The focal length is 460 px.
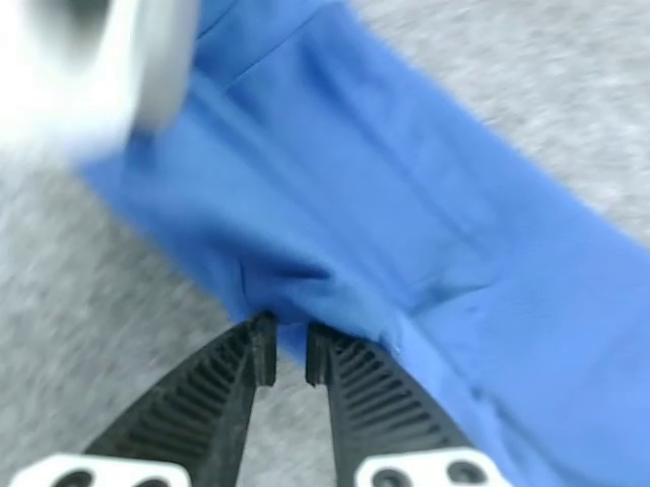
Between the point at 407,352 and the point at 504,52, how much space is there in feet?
0.384

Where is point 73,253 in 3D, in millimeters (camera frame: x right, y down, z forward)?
(-80, 5, 152)

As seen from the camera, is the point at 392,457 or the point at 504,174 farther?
the point at 504,174

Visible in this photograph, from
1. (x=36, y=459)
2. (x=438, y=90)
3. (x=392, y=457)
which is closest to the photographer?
(x=392, y=457)

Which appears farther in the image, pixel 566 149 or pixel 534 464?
pixel 566 149

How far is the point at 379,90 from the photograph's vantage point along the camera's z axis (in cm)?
15.6

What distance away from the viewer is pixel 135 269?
151mm

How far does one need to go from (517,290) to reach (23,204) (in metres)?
0.166

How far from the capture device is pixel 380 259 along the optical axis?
150 mm

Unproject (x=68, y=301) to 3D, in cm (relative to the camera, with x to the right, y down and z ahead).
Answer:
(-8.0, 2.0, 14.8)

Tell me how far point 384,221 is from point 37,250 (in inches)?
4.50

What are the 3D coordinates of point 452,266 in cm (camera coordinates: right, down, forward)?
(4.4, 0.9, 15.3)

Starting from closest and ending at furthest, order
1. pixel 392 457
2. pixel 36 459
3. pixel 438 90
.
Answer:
pixel 392 457 < pixel 36 459 < pixel 438 90

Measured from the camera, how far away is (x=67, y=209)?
155 millimetres

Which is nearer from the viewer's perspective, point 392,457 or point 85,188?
point 392,457

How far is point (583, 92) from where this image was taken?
17.1cm

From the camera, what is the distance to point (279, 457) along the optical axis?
14.1 cm

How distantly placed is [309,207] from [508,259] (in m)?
0.068

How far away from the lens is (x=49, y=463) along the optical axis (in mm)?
72

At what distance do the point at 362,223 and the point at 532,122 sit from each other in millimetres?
75

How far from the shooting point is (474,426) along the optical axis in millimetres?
138

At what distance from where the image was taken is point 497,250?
0.154 metres
